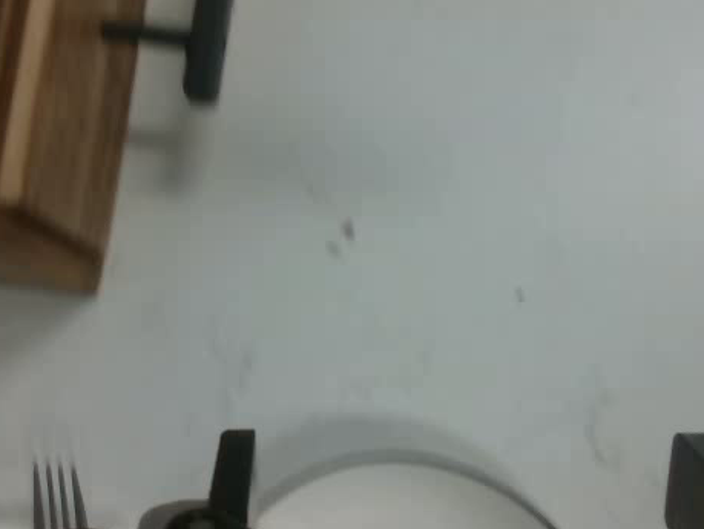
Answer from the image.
Find the real distance, not the image one, between point (x=299, y=51) and point (x=462, y=9).
8.5 centimetres

Checking: how far is point (x=91, y=499) from my camera right now?
44.7 centimetres

Find the depth of point (x=299, y=51).
48.3 centimetres

What's the camera's distance to point (x=282, y=486)?
44.0 centimetres

I want to know how far point (x=598, y=385) is from the camera.
44.2 centimetres

What's the z-distance of point (x=160, y=483) from the camera?
44.6 centimetres

